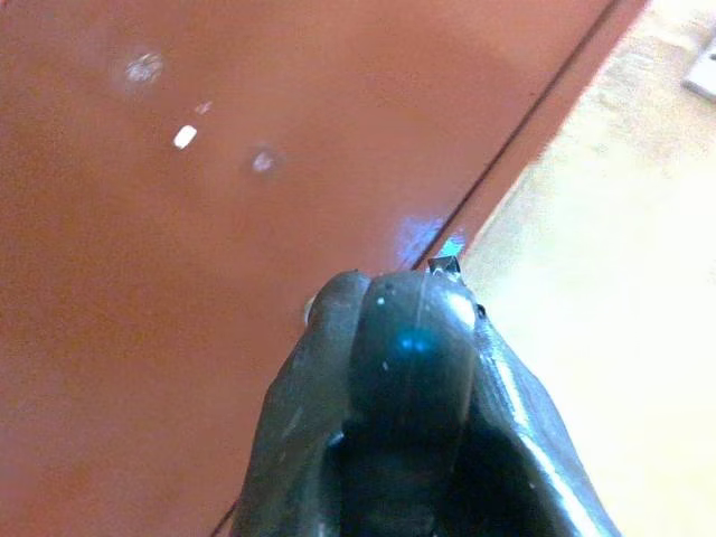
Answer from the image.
The z-distance from the camera to the point at column 597, row 151 is 0.53 m.
The z-distance from the camera to the point at column 302, row 352 is 0.07 m.
The z-distance from the camera to the point at column 464, row 323 is 0.06 m.
The z-distance from the camera to the point at column 368, row 424 is 0.06 m.
The z-distance from the camera to the point at column 331, row 336 is 0.07 m.
